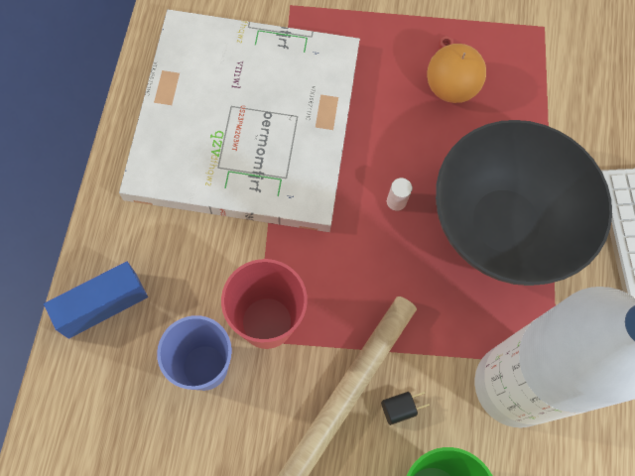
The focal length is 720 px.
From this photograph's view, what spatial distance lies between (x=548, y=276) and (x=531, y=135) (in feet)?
0.52

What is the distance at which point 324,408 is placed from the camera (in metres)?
0.73

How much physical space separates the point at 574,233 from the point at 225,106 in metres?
0.42

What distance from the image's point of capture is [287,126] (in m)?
0.83

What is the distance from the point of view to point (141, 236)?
803 mm

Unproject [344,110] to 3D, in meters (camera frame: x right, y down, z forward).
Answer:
(0.032, -0.148, 0.838)

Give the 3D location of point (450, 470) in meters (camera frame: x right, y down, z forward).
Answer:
(0.132, 0.231, 0.717)

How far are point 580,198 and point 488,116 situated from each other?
0.494ft

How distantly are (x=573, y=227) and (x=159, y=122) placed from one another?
48.0cm

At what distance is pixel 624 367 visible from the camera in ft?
1.65

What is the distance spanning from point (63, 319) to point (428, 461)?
383 millimetres

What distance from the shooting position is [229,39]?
2.835ft

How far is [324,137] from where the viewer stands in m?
0.83

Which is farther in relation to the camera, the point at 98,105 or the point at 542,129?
the point at 98,105

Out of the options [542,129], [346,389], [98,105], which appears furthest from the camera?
[98,105]

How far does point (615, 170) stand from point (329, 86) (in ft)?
1.13

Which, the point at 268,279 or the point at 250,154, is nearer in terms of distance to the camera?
the point at 268,279

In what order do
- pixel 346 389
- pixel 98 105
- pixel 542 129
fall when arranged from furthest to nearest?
pixel 98 105 → pixel 542 129 → pixel 346 389

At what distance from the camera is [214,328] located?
696 mm

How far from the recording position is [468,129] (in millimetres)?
863

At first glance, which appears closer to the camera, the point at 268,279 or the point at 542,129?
the point at 268,279

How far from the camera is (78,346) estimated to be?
761 mm

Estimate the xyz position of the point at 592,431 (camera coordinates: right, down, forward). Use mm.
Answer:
(286, 202, 753)
